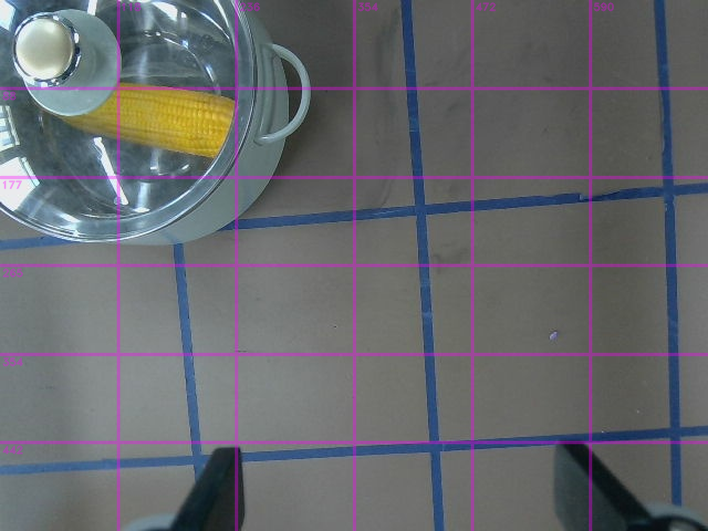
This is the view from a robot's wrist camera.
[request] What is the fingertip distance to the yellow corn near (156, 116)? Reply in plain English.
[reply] The separation between the fingertips and the yellow corn near (156, 116) measures 35.3 cm.
